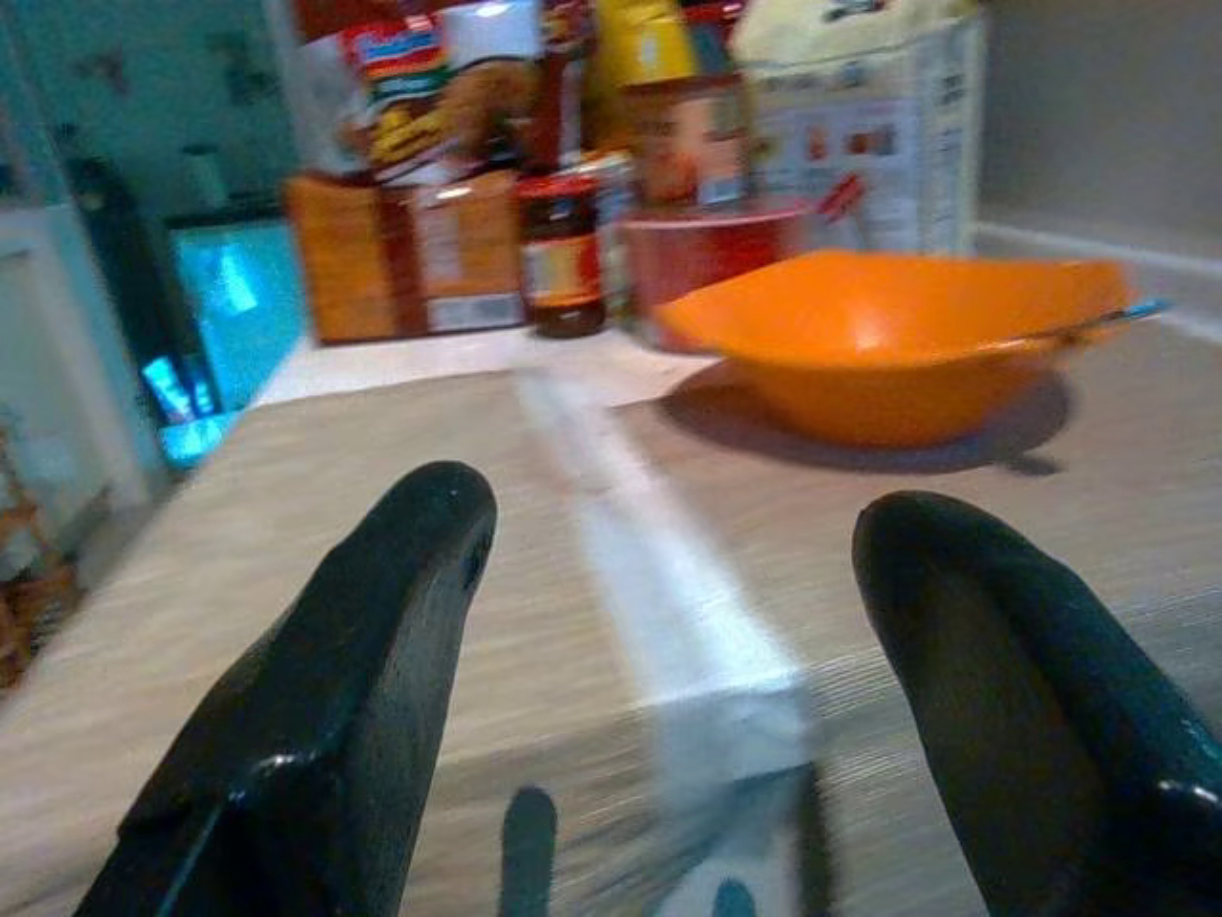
Before the grasp: does the dark jar fit within a 10cm grip aperture?
yes
Give me the longest visible dimension of the dark jar.
approx. 10.7cm
What is the distance between the bowl @ (x=951, y=352) and the dark jar @ (x=562, y=285), measured point to point?
approx. 32.3cm
Between the bowl @ (x=951, y=352) and the dark jar, which is at greater depth?
the dark jar
